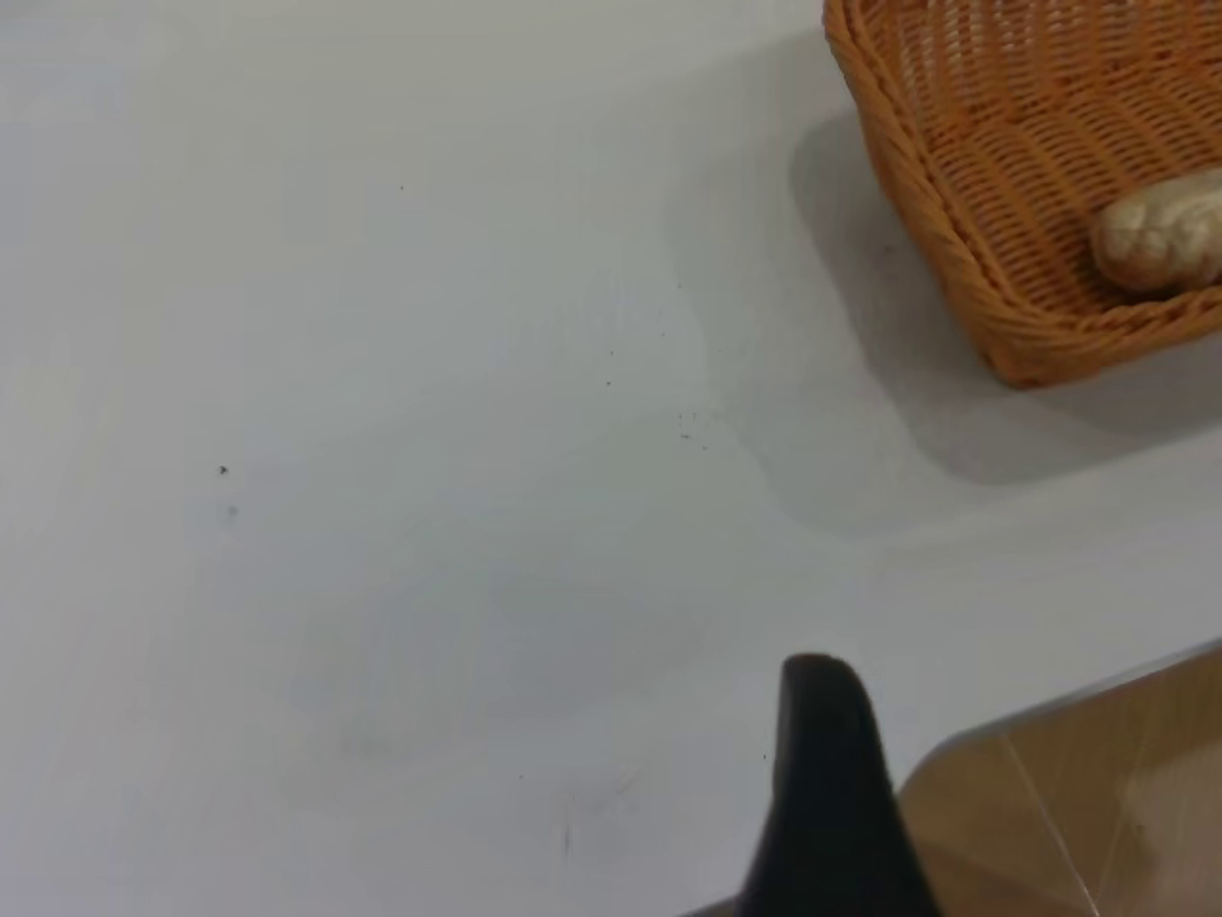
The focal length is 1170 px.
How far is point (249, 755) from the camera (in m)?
0.439
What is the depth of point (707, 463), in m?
0.481
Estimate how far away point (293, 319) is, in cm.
52.7
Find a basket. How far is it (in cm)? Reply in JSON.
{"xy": [1012, 113], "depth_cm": 53.7}
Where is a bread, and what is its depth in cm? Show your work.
Position in the image: (1156, 239)
Edge pixels: (1155, 183), (1161, 288)
Size in the image = √((1161 − 1155)² + (288 − 183)²) = 105 px
Physical size ≈ 4.2 cm
Distance from the camera = focal length × physical size / size in the image = 1170 × 4.2 / 105 = 46.8 cm
